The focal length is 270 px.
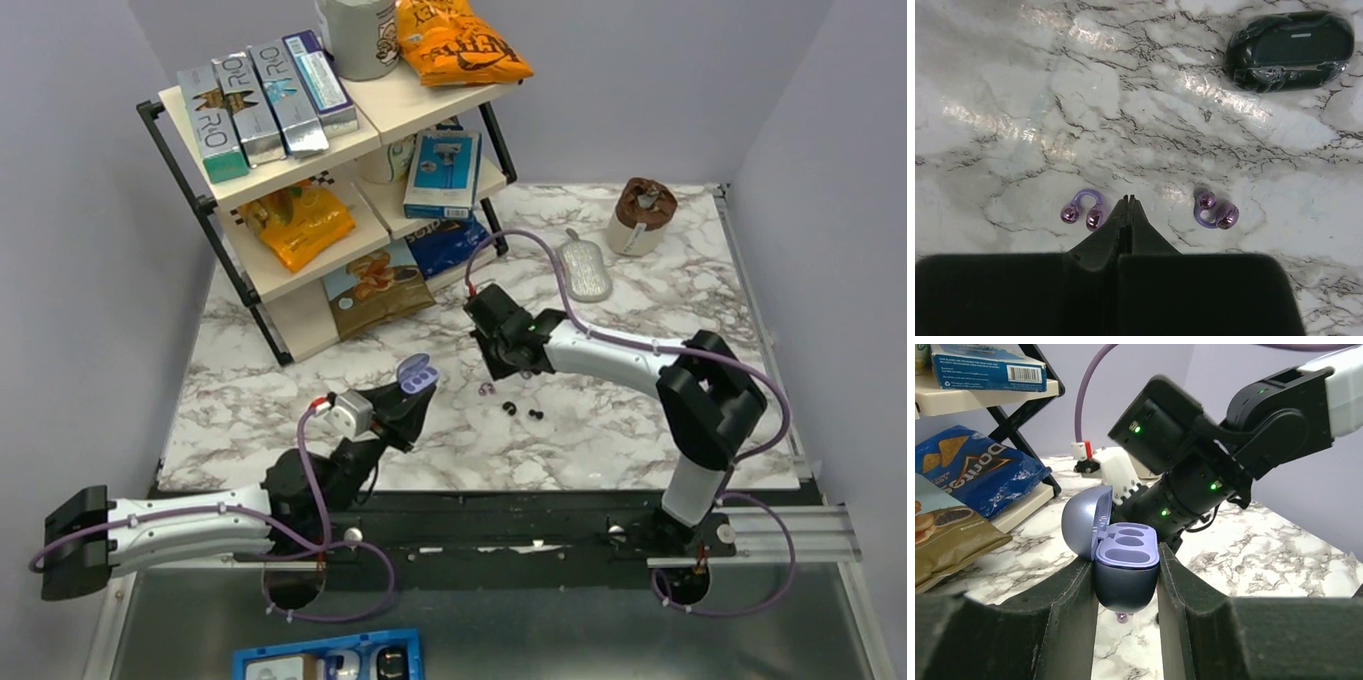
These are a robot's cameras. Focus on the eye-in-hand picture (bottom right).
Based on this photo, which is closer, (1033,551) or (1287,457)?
(1287,457)

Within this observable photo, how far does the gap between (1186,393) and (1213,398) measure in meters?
0.713

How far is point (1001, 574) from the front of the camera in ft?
1.281

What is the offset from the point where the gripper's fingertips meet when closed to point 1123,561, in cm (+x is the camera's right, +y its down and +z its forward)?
(-0.1, 0.0, -3.8)

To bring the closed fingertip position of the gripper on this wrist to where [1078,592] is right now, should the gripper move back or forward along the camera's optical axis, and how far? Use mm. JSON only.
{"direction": "back", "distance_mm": 65}

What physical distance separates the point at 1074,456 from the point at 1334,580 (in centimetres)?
53.9

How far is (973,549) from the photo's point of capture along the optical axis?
1.139 ft

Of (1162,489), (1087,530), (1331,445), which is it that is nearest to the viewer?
(1087,530)

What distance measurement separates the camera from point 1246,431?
212 mm

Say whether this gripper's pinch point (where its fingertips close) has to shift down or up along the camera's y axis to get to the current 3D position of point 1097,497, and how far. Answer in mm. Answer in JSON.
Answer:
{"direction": "up", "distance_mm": 26}

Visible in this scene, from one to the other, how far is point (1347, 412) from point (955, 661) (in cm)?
26.1

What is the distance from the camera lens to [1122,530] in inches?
5.61

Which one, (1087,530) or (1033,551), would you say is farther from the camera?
(1033,551)

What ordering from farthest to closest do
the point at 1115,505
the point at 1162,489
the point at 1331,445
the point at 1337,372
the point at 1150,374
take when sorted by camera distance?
the point at 1150,374
the point at 1115,505
the point at 1162,489
the point at 1331,445
the point at 1337,372

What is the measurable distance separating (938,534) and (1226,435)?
0.364m

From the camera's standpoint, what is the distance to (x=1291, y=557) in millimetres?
566

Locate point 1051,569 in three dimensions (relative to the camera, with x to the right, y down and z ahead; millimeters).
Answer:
(-136, 82, 417)

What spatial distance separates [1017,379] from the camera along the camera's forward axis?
1.052 feet

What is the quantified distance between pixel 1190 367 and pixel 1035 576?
81.7cm

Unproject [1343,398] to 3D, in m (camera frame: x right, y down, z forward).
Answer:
(0.148, -0.085, 0.198)

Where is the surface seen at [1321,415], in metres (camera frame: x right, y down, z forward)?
(0.135, -0.074, 0.203)

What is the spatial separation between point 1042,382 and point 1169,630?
1.234 feet

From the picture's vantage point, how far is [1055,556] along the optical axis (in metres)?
0.441

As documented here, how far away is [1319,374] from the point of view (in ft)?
0.633

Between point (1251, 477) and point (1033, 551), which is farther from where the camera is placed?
point (1033, 551)

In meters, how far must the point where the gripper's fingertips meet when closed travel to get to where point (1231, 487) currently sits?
0.134

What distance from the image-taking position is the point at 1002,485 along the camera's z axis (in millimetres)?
449
